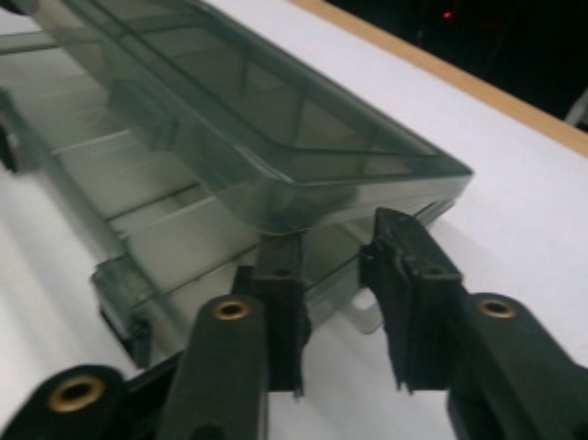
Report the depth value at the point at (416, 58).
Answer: Depth: 443 mm.
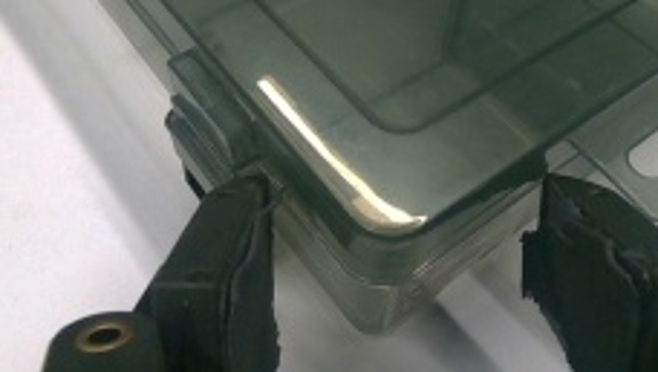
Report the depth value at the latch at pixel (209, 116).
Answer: Depth: 92 mm.
